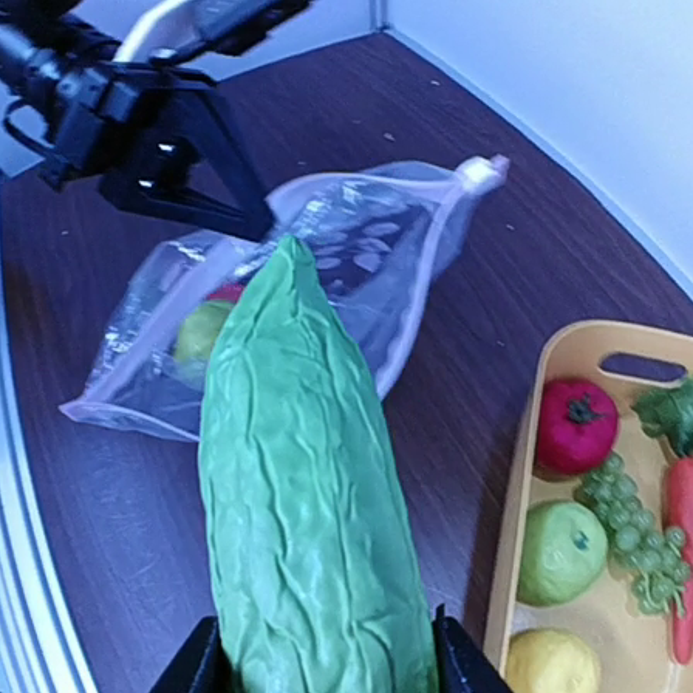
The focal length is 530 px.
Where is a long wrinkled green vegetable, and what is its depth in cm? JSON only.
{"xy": [307, 523], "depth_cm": 8.3}
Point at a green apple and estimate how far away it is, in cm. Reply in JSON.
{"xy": [560, 551], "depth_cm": 31.5}
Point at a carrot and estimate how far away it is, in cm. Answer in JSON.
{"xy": [690, 546], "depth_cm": 33.5}
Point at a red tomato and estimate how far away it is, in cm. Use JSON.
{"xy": [576, 426], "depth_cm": 36.4}
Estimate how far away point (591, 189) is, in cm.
58.0
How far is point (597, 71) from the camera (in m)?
0.490
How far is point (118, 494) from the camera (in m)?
0.434
